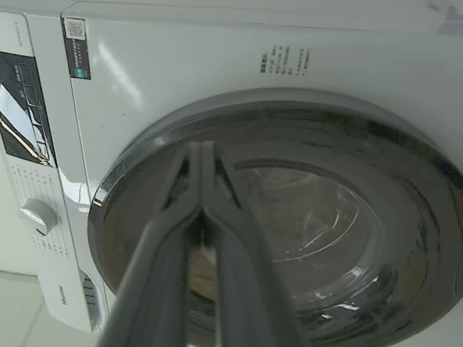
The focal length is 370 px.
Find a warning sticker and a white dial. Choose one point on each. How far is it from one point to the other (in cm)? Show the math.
Warning sticker: at (285, 61), depth ≈ 36.5 cm
White dial: at (35, 209), depth ≈ 51.7 cm
Gap in the image plane ≈ 36.0 cm
Depth gap = 51.7 - 36.5 = 15.2 cm
Distance = √(gap in the image plane² + depth gap²) = √(36.0² + 15.2²) = 39.1 cm
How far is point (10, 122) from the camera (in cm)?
46.6
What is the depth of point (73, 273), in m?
0.591
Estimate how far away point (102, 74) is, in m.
0.398
